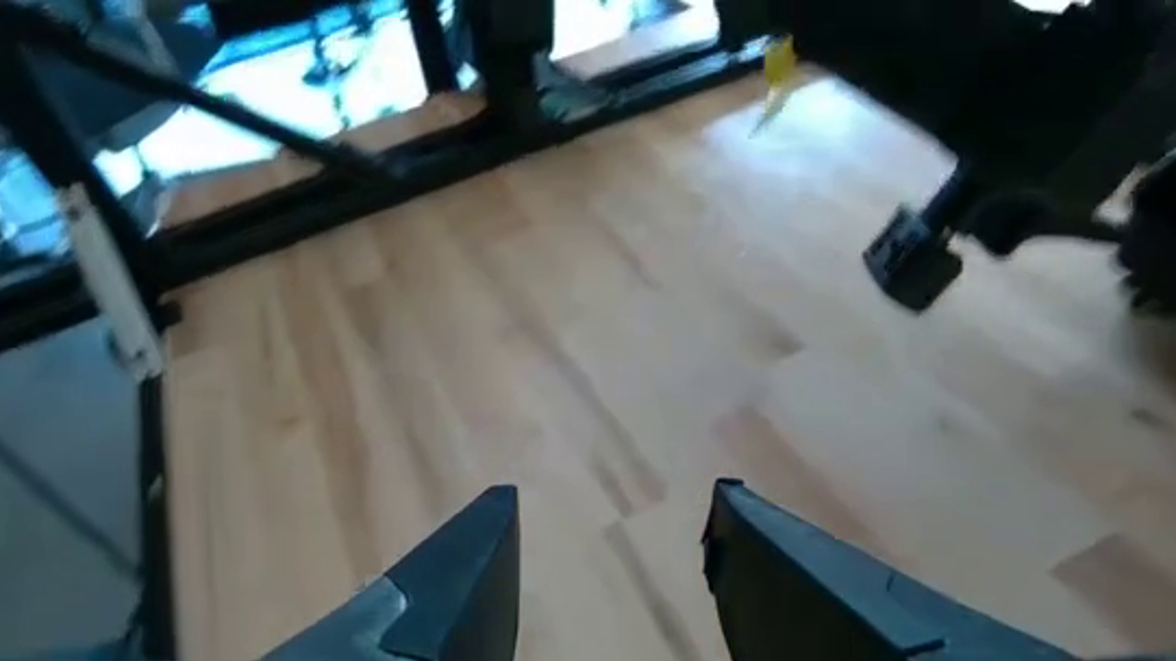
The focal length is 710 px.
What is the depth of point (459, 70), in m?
0.626
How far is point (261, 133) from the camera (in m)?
0.557
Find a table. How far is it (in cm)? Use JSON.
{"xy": [561, 346], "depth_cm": 48.6}
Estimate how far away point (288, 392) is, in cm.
49.7
